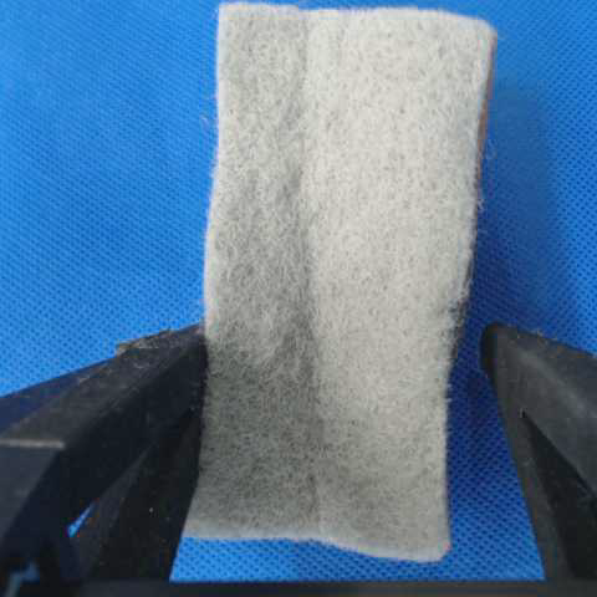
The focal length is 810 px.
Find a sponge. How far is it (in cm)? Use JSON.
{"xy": [351, 111], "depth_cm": 15.9}
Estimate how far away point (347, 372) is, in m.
0.16
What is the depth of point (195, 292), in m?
0.19
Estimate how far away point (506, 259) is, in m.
0.19
